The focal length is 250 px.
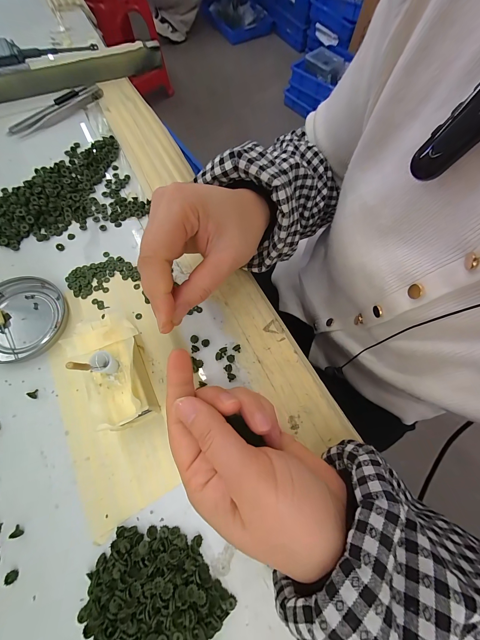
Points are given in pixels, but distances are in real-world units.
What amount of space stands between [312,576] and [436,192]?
225mm

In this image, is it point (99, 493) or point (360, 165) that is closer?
point (99, 493)

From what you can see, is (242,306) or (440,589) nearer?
(440,589)

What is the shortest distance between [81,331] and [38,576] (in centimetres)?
16.2

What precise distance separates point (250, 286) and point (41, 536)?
246mm

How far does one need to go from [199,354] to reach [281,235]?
0.393 feet

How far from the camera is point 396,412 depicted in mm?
361

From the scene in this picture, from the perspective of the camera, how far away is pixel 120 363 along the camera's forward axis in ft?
0.57

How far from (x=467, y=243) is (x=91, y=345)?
0.846 feet

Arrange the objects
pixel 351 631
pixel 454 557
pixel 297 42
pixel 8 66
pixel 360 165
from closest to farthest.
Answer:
pixel 351 631, pixel 454 557, pixel 360 165, pixel 8 66, pixel 297 42

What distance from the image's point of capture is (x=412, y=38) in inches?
6.19

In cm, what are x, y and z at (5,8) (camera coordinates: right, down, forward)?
(-42.6, -56.0, 46.1)

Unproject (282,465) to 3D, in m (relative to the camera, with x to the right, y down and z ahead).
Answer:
(0.020, 0.071, 0.117)

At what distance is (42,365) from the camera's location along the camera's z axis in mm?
202

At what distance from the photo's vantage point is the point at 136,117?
12.64 inches

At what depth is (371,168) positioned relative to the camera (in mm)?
200

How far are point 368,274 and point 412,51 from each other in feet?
0.44

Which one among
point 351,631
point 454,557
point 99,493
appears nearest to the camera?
point 351,631

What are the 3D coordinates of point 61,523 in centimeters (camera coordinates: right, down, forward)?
(-12.4, 14.1, 16.1)

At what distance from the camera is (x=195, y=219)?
0.510ft

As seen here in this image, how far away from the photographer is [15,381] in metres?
0.20

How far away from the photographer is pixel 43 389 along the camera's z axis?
195 mm
